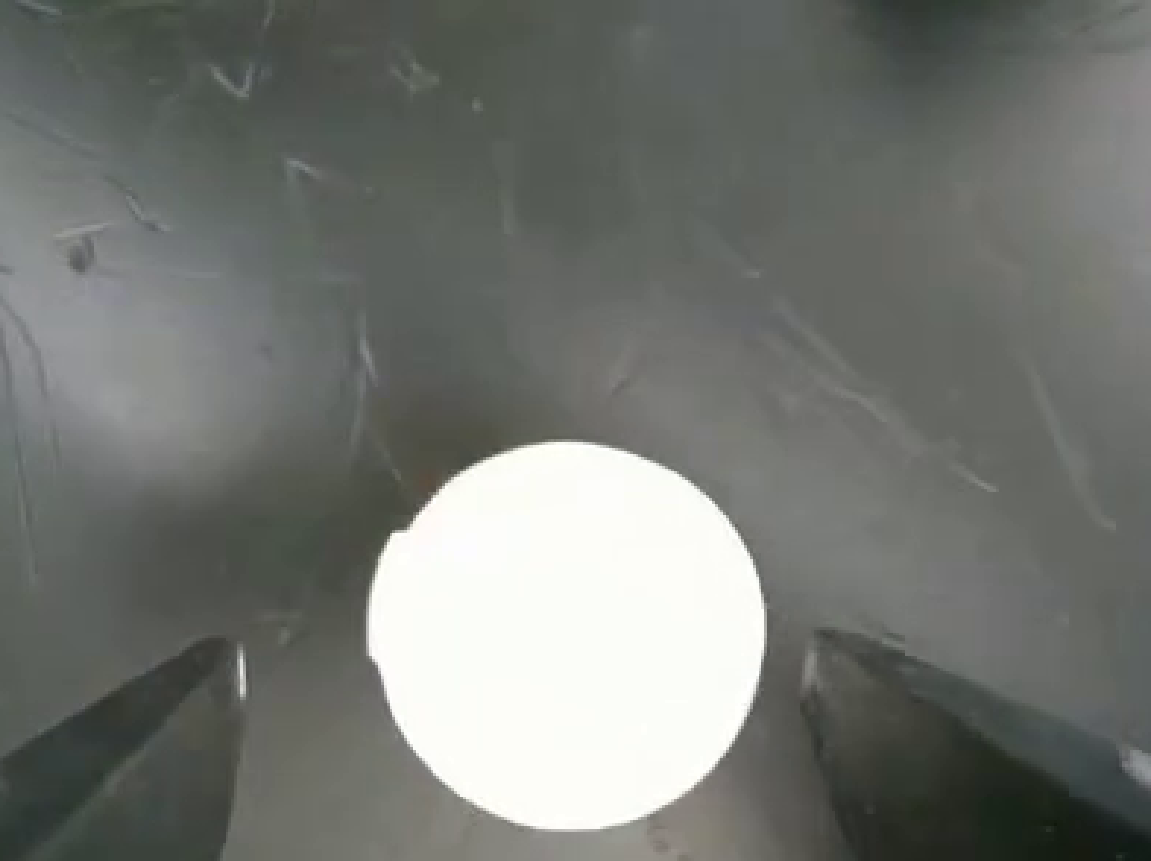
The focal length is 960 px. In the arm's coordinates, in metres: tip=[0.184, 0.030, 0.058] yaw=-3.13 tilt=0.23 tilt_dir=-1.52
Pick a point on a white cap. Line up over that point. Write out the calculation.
White cap: pixel (569, 636)
Spot straight below the gripper: (542, 675)
Offset right in the picture ~ 0.003 m
Offset up in the picture ~ 0.004 m
Picture right, in the arm's axes = (cos(yaw), sin(yaw)) = (cos(-3.13), sin(-3.13)) = (-1.000, -0.012)
Picture up, in the arm's axes = (-sin(yaw), cos(yaw)) = (0.012, -1.000)
Move = offset right * picture right + offset up * picture up = 0.003 * (-1.000, -0.012) + 0.004 * (0.012, -1.000) = (-0.003, -0.004) m
Goal = tip + move = (0.184, 0.030) + (-0.003, -0.004) = (0.181, 0.026) m
Distance to move = sqrt((-0.003)**2 + (-0.004)**2) = 0.005 m
Lined up before the move (within 0.02 m)? 0.005 < 0.02, so yes
